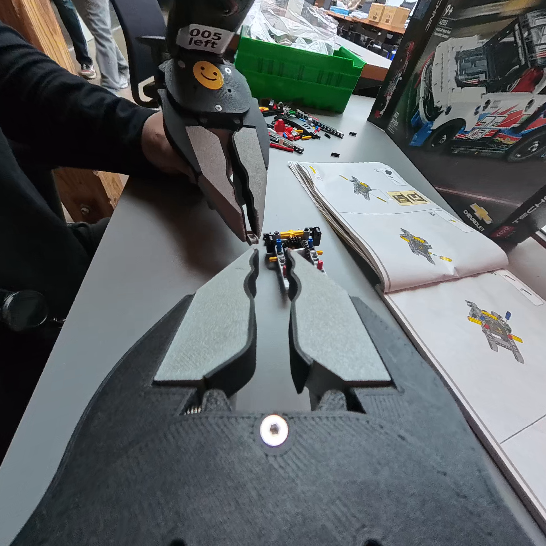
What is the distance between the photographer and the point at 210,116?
0.646ft

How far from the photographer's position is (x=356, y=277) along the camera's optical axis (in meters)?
0.241

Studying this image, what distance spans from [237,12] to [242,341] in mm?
216

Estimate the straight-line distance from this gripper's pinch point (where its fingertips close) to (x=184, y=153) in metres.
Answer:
0.111

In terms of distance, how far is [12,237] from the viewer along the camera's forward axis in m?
0.176

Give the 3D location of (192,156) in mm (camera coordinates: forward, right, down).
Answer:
(184, -65, -94)

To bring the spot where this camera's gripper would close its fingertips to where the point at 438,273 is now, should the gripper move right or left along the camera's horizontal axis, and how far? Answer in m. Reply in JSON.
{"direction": "right", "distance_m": 0.178}

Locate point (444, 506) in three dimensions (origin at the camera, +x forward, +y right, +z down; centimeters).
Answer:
(4.0, 3.0, 4.1)

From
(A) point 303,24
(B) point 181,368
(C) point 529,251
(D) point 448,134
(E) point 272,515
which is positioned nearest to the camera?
(E) point 272,515

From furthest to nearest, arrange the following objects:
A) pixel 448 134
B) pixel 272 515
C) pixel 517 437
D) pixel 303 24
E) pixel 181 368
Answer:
pixel 303 24
pixel 448 134
pixel 517 437
pixel 181 368
pixel 272 515

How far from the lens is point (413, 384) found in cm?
6.3

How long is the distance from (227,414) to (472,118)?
1.668 ft

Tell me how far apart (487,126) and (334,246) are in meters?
0.301

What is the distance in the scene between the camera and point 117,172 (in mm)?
299

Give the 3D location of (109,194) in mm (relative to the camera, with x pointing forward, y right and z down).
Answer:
(975, -694, -333)

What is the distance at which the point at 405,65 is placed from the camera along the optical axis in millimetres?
482

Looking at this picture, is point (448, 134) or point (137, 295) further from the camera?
point (448, 134)

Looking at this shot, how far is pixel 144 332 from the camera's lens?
0.172 metres

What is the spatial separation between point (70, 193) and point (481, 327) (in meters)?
1.278

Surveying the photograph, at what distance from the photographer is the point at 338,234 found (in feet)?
0.925

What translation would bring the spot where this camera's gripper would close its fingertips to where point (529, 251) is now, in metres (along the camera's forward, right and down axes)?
(0.172, 0.363, -0.016)

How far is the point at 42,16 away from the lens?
2.051 feet

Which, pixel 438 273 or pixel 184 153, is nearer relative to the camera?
pixel 184 153

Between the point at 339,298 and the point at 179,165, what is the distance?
24.0 centimetres

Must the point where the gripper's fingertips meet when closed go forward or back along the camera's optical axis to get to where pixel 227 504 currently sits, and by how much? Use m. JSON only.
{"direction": "back", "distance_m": 0.113}

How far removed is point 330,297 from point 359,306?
0.039 feet

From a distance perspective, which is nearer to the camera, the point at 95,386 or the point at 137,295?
the point at 95,386
